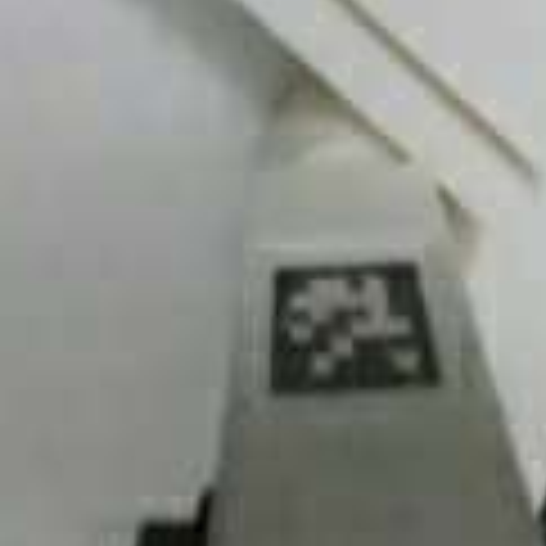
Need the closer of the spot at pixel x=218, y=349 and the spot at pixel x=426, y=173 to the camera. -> the spot at pixel x=426, y=173
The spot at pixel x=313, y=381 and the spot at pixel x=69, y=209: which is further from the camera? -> the spot at pixel x=69, y=209
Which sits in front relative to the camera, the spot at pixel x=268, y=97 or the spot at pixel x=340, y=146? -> the spot at pixel x=340, y=146
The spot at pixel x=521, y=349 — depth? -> 128 mm
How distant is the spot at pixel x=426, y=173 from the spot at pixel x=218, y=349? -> 57 mm
